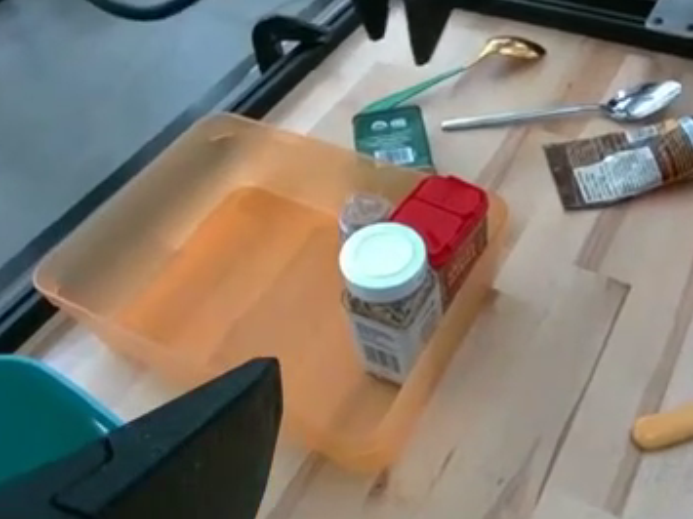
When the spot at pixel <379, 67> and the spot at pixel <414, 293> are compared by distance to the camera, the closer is the spot at pixel <414, 293>.
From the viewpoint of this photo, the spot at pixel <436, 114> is 57 centimeters away.
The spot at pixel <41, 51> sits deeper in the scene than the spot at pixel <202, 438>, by 264 centimeters.
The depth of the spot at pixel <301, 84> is 63 centimeters.
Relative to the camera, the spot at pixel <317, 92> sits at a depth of 62 centimeters.
